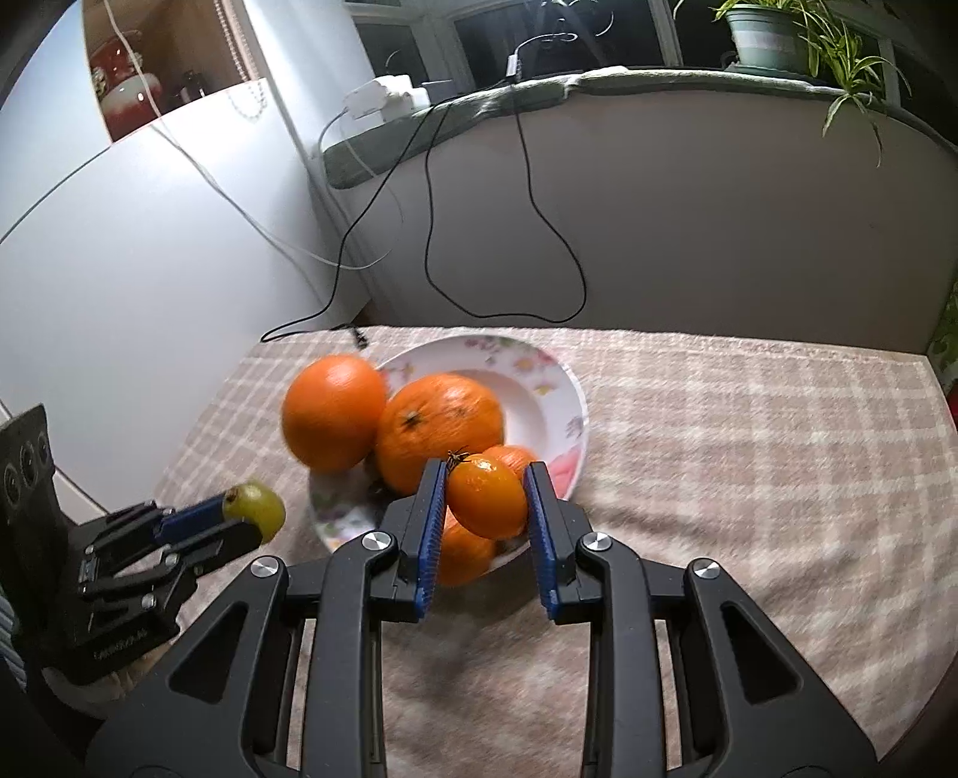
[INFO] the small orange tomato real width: 3.0 centimetres
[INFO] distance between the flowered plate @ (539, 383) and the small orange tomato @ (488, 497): 13.3 centimetres
